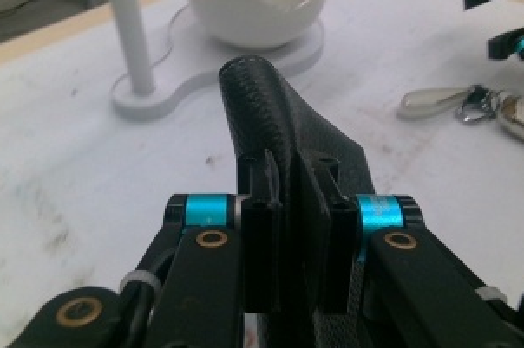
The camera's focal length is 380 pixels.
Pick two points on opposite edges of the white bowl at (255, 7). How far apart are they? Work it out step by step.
Physical span ≈ 11.5 cm
Opposite edges: (193, 10), (320, 10)
Apparent span = 320 − 193 = 127 px
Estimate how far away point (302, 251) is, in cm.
9.7
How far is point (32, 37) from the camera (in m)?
0.409
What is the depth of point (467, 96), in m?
0.342
